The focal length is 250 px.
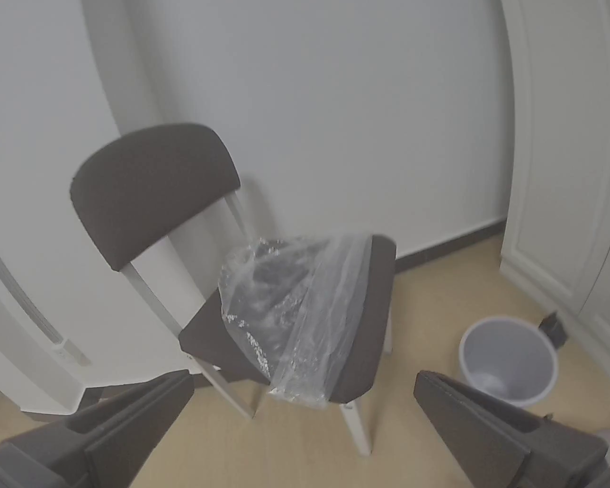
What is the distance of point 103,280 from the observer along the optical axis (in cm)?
53.0

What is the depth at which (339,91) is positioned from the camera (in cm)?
67.6

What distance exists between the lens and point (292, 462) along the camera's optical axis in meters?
0.516

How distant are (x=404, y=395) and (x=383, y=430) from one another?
0.394ft

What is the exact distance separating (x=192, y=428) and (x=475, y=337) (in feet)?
2.923

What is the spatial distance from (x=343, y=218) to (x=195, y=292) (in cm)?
55.7

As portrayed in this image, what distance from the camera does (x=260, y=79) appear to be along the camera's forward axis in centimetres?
62.6

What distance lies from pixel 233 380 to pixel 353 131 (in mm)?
936

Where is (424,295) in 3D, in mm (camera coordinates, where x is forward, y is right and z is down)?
(911, 478, 203)

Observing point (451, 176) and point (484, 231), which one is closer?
point (451, 176)

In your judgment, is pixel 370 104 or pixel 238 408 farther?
pixel 370 104

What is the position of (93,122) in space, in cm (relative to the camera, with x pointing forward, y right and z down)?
(36.2, -41.9, -24.8)

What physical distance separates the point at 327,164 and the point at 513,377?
838 mm

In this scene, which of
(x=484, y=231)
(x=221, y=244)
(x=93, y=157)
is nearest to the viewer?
(x=93, y=157)

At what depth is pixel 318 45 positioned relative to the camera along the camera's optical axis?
0.602 meters

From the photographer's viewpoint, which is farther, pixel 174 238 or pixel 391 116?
pixel 391 116

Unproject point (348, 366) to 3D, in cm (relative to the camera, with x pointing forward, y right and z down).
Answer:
(29.5, 5.7, 15.9)

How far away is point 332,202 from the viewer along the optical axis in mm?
847

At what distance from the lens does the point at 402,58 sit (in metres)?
0.647

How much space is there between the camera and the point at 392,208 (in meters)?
0.898

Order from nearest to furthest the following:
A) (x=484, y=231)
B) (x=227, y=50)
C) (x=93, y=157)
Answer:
(x=93, y=157) < (x=227, y=50) < (x=484, y=231)

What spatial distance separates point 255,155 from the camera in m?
0.728

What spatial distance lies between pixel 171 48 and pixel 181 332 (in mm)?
749
